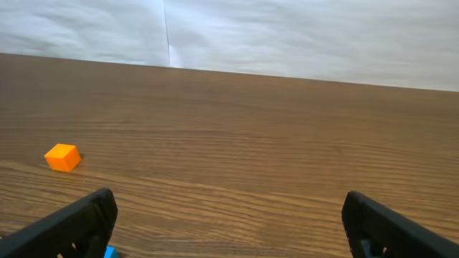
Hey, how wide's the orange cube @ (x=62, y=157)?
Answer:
I'd say 42 millimeters.
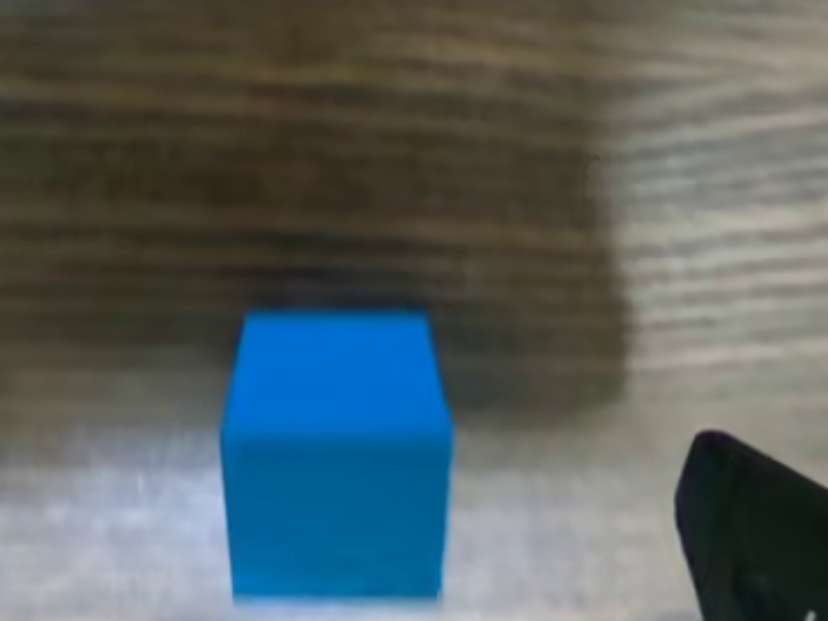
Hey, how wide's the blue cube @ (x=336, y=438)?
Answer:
I'd say 25 millimeters.
